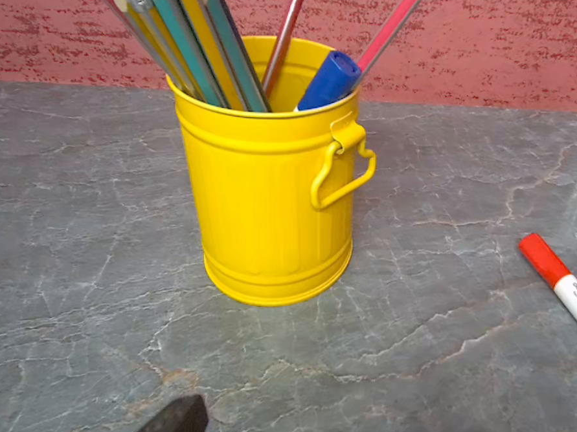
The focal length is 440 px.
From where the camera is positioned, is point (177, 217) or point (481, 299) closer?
point (481, 299)

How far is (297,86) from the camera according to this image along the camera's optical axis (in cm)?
26.7

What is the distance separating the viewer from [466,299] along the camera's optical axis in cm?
25.4

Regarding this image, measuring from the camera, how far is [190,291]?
0.911 ft

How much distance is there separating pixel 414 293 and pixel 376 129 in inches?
7.45

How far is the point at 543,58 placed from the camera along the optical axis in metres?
0.422

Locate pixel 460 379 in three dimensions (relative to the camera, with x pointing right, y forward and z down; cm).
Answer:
(8.9, 21.9, 7.9)

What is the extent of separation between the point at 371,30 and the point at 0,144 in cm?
32.5

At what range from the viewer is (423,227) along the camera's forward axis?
0.994 feet

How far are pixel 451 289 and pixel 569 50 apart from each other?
0.335m

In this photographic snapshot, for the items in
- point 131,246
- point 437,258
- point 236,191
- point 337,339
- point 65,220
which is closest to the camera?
point 236,191

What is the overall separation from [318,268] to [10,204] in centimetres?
21.7

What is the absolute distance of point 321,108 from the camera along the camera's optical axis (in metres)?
0.194

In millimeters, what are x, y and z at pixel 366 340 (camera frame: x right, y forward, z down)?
(44, 242, 63)

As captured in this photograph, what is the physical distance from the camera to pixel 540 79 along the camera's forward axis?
0.436 m

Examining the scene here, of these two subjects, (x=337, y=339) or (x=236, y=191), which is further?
(x=337, y=339)

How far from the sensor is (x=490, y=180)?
34.1 centimetres

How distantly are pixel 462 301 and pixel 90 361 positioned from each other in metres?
0.196

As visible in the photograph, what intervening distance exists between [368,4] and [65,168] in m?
0.292

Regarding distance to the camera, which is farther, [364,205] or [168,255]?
[364,205]

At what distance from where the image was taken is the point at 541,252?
258 millimetres

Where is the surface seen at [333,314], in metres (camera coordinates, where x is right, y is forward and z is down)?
(0.028, 0.257, 0.052)

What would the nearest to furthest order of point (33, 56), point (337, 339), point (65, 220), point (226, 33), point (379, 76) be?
1. point (226, 33)
2. point (337, 339)
3. point (65, 220)
4. point (379, 76)
5. point (33, 56)
